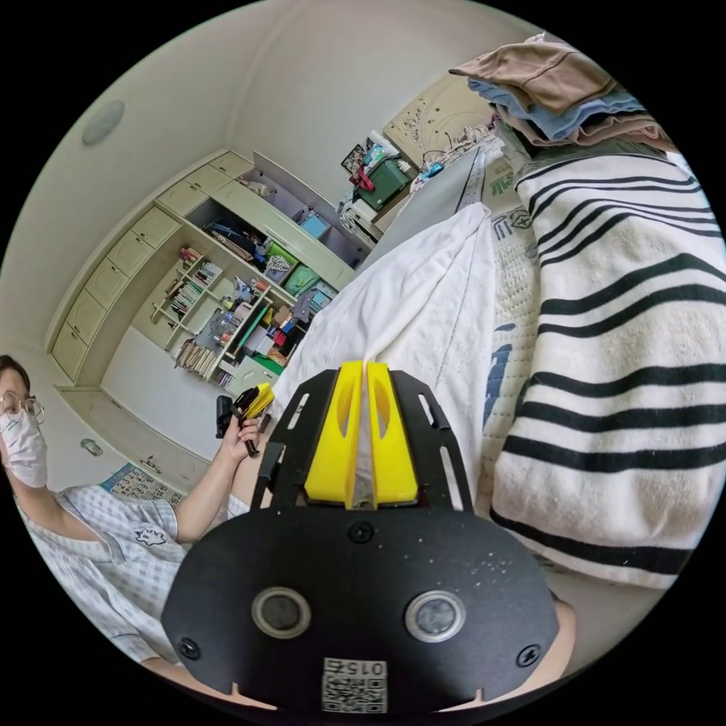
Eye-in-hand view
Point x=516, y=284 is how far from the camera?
approximately 17.0 cm
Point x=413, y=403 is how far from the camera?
approximately 8.8 cm
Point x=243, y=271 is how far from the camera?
approximately 226.6 cm
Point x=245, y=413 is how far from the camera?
approximately 47.3 cm
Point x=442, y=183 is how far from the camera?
approximately 69.7 cm
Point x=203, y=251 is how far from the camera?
approximately 211.5 cm
